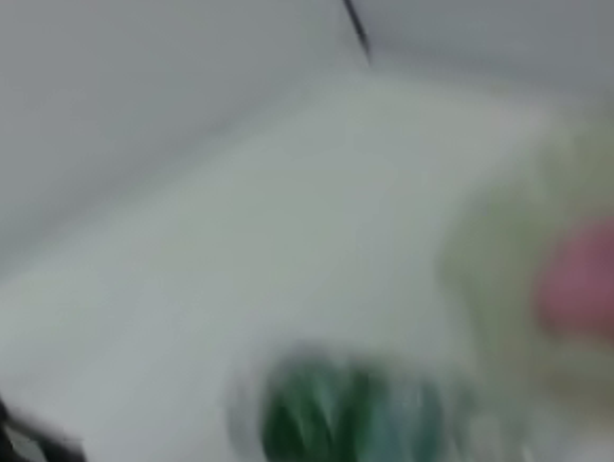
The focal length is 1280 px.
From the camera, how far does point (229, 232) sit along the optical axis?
0.817 metres

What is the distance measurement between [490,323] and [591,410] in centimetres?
5.3

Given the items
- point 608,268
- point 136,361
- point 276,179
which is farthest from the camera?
point 276,179

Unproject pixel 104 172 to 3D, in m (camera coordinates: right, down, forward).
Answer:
(-0.147, -0.043, 0.928)

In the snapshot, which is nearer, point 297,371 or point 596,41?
point 297,371

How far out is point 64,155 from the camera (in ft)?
2.990

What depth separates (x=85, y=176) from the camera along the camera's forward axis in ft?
3.023

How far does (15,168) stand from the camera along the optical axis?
0.898m

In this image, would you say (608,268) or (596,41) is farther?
(596,41)

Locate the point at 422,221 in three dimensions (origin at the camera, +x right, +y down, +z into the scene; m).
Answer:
(0.065, -0.005, 0.723)

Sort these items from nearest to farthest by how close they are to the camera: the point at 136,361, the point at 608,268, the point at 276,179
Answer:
the point at 608,268 → the point at 136,361 → the point at 276,179

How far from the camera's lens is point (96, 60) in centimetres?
90.3

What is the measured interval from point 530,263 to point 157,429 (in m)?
0.204

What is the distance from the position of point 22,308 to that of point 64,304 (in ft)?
0.135

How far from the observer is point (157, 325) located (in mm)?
741

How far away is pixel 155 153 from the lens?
94.2 centimetres

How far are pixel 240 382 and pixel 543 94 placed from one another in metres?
0.286

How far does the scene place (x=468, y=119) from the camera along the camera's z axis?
32.35 inches

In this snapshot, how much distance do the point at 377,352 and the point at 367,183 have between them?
199 millimetres

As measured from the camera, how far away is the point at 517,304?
544 millimetres

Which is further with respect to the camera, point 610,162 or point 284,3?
point 284,3

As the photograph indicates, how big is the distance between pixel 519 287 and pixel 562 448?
0.386 ft

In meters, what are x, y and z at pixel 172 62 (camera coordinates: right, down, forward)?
(-0.098, -0.123, 0.929)
